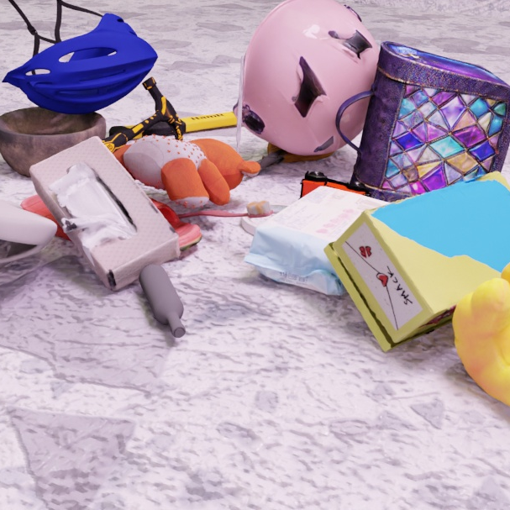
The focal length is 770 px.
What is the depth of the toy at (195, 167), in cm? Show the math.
Opposite edges: (128, 143), (229, 202)
True span: about 14.9 cm
Apparent span = sqrt((229 - 128)^2 + (202 - 143)^2) = 117 px
Depth = focal length * true span / apparent span = 770 * 14.9 / 117 = 98.1 cm
